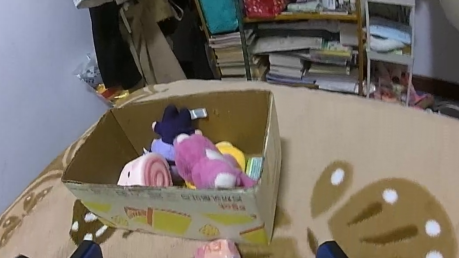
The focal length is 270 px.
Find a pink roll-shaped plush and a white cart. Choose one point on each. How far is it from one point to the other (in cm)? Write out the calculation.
Pink roll-shaped plush: pixel (147, 175), depth ≈ 31.2 cm
White cart: pixel (390, 35), depth ≈ 75.0 cm
Offset across the image ≈ 89.9 cm
Depth offset = 75.0 − 31.2 = 43.8 cm
Straight-line distance = √(offset across the image² + depth offset²) = √(89.9² + 43.8²) = 100.0 cm
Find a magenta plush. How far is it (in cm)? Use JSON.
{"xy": [202, 165], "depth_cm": 25.8}
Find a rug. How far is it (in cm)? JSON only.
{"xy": [406, 183], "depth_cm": 28.2}
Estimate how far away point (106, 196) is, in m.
0.292
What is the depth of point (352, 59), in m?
0.946
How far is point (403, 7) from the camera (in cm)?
76.5
